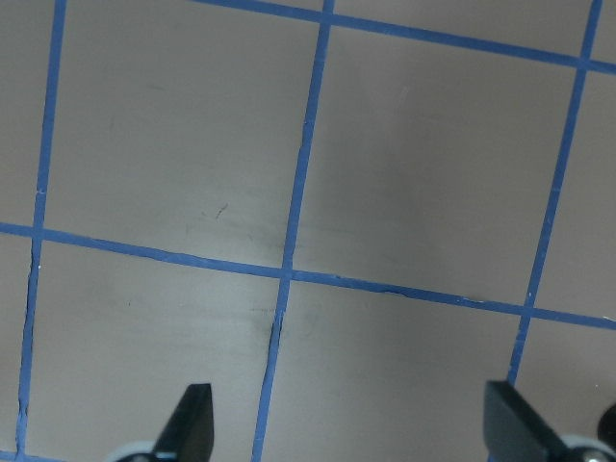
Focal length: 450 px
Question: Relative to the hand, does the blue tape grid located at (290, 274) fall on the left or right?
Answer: left

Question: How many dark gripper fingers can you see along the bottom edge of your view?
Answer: Two fingers.

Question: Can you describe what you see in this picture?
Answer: I see a plain grey-brown surface divided into rectangles by blue lines, with the dark tips of my gripper at the bottom edge.

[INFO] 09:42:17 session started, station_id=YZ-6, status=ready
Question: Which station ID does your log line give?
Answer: The station ID in the log line is YZ-6.

